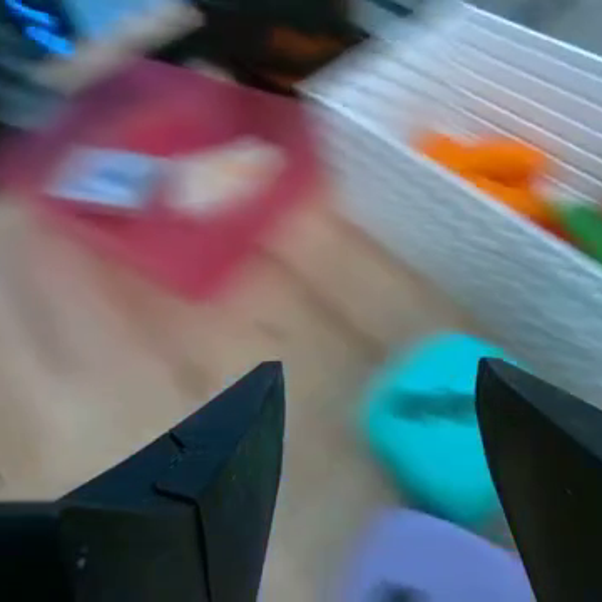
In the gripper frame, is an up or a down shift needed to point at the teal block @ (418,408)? down
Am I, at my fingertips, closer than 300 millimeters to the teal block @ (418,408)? yep
